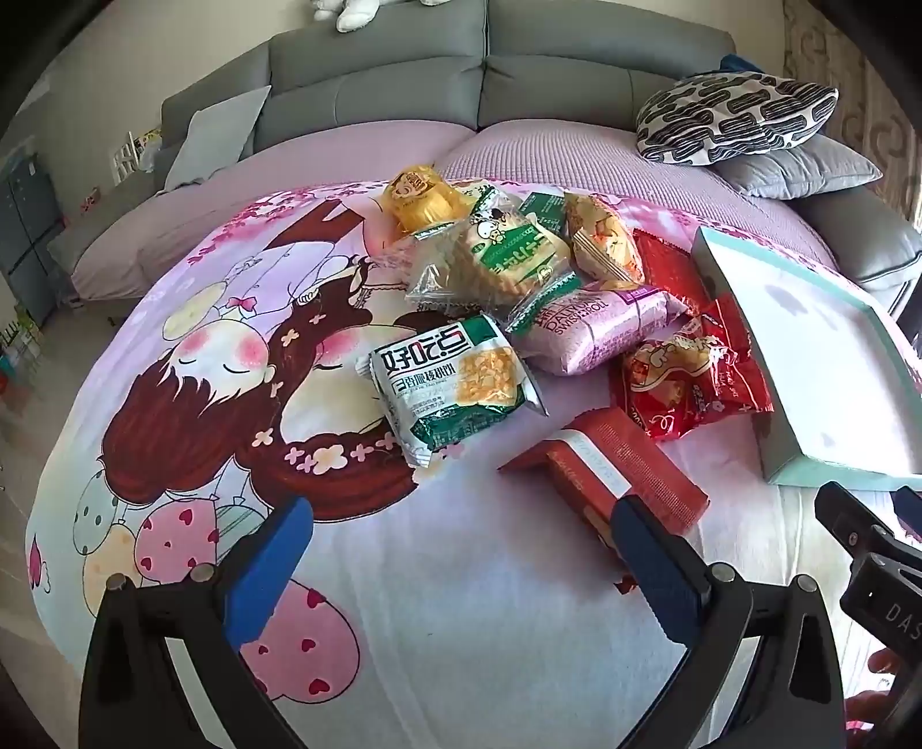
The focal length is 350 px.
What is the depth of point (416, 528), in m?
0.14
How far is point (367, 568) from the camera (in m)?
0.13
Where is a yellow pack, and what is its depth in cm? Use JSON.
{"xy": [421, 196], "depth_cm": 23.3}
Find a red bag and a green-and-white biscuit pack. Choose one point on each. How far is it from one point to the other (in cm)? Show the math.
Red bag: pixel (686, 381), depth ≈ 13.7 cm
Green-and-white biscuit pack: pixel (450, 386), depth ≈ 15.1 cm
Gap across the image ≈ 10.6 cm
Depth gap = 15.1 - 13.7 = 1.4 cm
Straight-line distance = sqrt(gap across the image^2 + depth gap^2) = sqrt(10.6^2 + 1.4^2) = 10.7 cm
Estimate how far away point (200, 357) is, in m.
0.20
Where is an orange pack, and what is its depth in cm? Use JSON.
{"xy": [605, 242], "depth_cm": 19.5}
